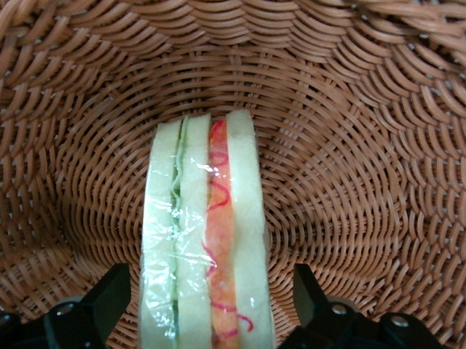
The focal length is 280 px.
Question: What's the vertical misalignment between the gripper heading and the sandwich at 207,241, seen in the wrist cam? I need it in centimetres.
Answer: It's 3.8 centimetres up.

